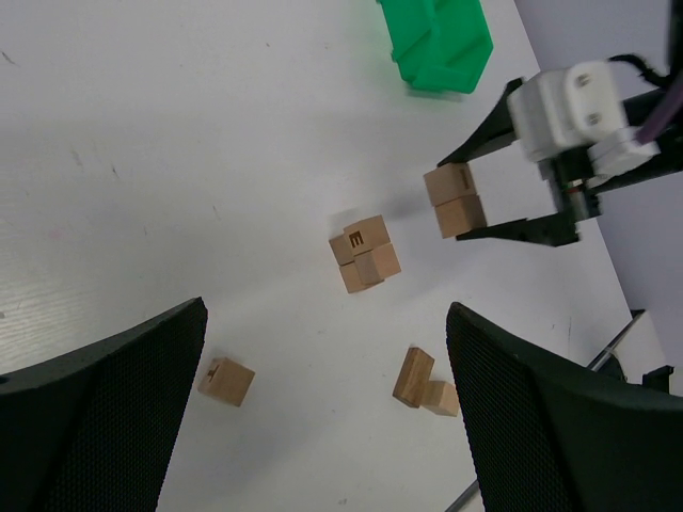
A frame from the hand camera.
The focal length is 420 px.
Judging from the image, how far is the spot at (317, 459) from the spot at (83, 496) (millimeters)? 338
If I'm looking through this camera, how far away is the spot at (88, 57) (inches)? 13.8
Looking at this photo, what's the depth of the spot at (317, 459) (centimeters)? 38.8
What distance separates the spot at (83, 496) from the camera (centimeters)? 8.2
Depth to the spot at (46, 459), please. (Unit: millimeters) 71
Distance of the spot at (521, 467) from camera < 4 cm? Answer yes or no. No
